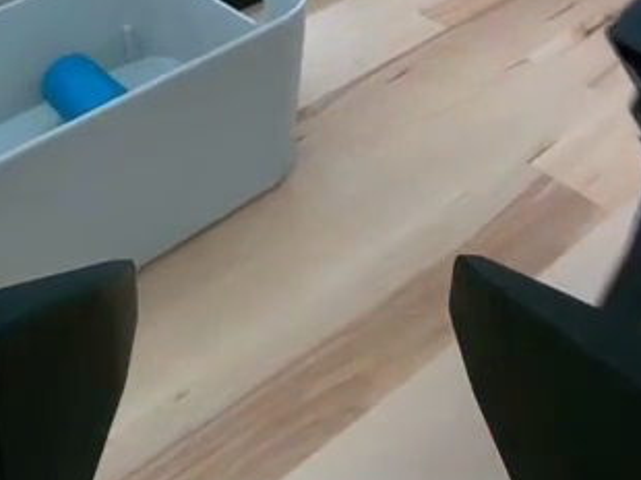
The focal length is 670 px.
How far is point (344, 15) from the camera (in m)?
0.38
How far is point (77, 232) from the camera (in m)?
0.22
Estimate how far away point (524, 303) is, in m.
0.09
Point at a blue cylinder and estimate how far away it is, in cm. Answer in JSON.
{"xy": [79, 85], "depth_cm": 31.5}
